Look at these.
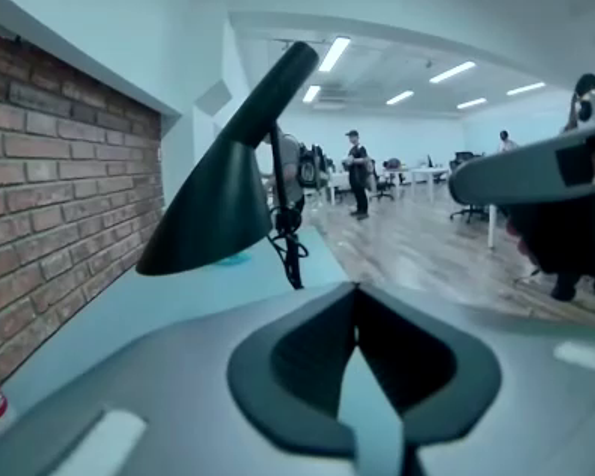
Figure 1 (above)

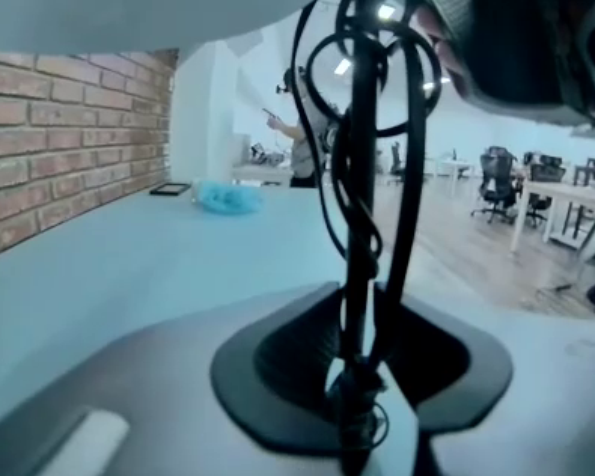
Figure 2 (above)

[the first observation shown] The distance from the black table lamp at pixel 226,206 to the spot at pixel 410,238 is 3.0 m.
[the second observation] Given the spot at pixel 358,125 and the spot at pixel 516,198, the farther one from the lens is the spot at pixel 516,198.
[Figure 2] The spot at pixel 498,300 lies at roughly 1.3 m from the camera.
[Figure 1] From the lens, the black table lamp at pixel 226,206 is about 0.2 m away.
